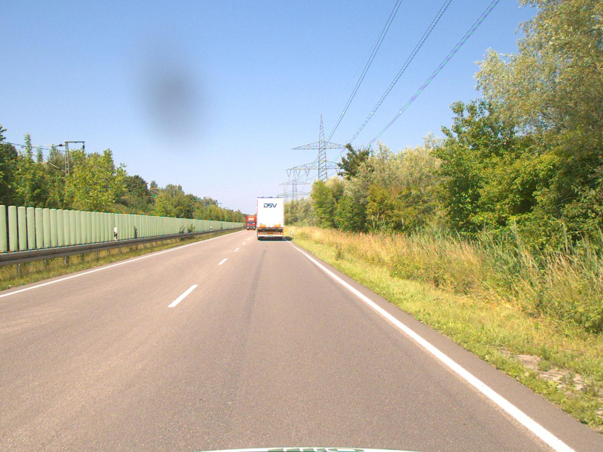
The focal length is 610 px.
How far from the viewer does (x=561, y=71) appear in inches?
680

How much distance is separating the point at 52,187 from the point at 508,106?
844 inches

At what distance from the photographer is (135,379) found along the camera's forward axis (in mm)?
5984

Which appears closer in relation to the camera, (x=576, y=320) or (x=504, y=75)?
(x=576, y=320)

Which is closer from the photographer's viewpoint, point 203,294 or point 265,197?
point 203,294

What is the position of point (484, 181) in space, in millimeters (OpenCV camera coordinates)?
(6091, -1407, 20443)

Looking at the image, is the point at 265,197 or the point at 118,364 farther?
the point at 265,197

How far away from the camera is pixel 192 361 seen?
6785 mm

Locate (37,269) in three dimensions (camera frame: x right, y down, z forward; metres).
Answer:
(-8.32, 1.30, 18.93)

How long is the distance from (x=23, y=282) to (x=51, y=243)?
14.8ft

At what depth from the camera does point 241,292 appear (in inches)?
540

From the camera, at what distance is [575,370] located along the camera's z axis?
21.0 ft

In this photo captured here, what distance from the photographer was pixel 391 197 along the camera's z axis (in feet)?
136

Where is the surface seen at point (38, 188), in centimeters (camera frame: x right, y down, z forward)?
(-1152, -157, 2635)

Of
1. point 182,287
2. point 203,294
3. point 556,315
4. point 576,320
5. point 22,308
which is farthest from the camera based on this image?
point 182,287

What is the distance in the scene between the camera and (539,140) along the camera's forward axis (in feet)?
66.9

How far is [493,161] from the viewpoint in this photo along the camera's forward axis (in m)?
19.3

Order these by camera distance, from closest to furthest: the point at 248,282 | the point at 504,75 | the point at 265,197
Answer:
the point at 248,282, the point at 504,75, the point at 265,197

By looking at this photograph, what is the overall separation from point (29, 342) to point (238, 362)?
301 centimetres

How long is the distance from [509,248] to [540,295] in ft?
7.07

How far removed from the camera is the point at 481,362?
6.84 metres

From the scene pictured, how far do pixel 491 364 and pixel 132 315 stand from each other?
5881 mm

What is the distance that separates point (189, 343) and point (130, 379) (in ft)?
5.79
